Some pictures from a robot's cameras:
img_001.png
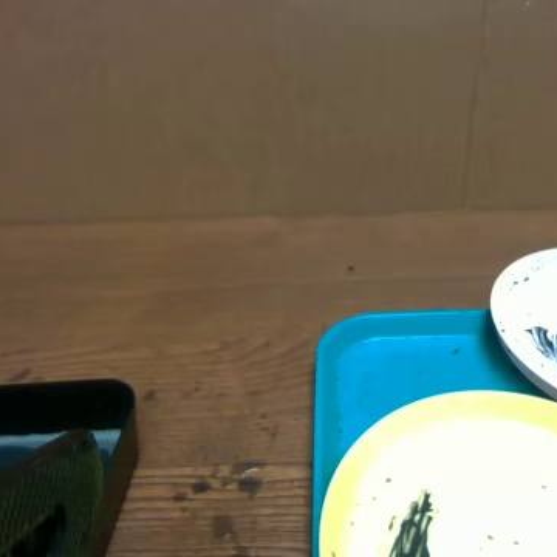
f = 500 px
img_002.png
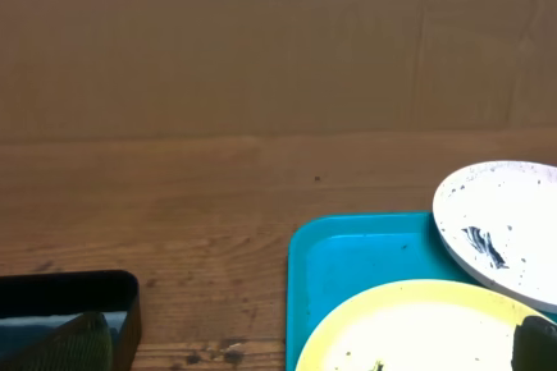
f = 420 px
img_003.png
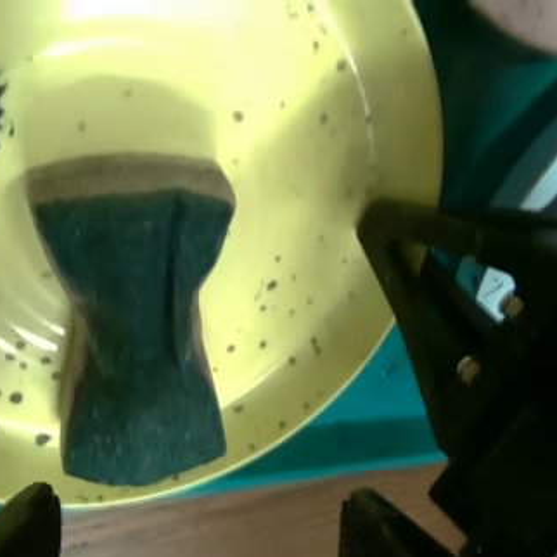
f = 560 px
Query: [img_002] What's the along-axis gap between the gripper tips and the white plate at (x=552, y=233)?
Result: Roughly 250 mm
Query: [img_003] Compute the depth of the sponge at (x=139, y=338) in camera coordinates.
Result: Roughly 149 mm
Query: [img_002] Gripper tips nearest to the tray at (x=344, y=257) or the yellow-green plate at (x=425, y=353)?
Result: The yellow-green plate
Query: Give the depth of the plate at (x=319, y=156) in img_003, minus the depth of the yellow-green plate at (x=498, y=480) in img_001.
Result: -106 mm
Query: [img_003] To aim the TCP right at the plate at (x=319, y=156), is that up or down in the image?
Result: Up
